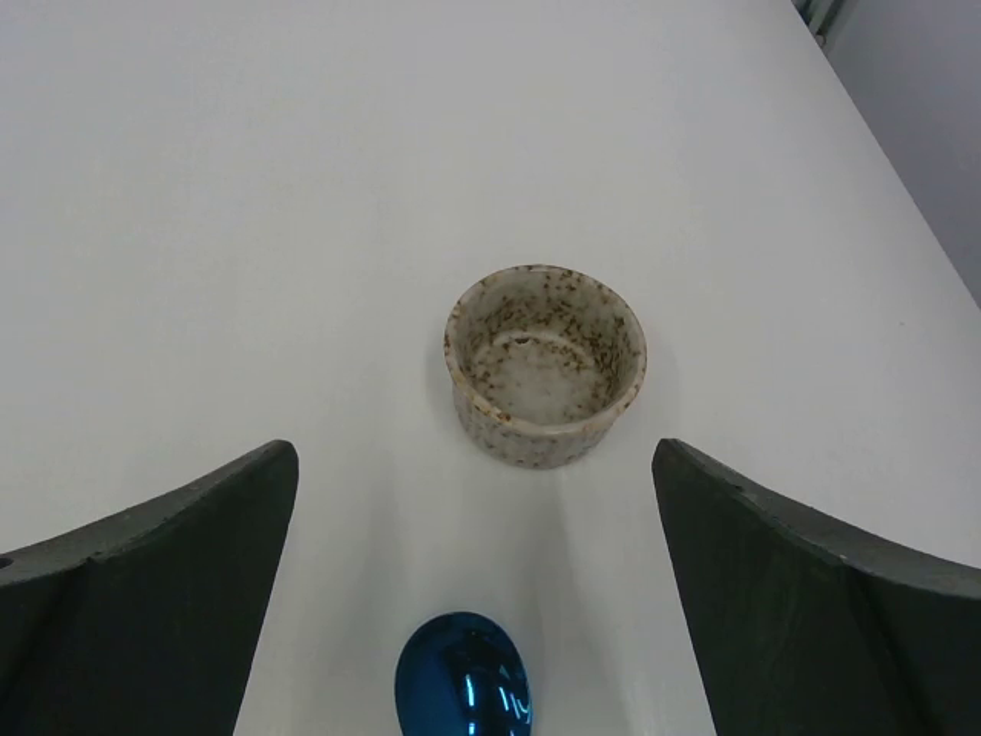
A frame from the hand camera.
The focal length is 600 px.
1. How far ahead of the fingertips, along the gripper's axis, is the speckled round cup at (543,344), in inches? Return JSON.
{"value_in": 3.6}
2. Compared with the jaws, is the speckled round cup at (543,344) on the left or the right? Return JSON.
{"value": "right"}
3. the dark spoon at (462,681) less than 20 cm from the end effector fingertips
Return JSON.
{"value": true}
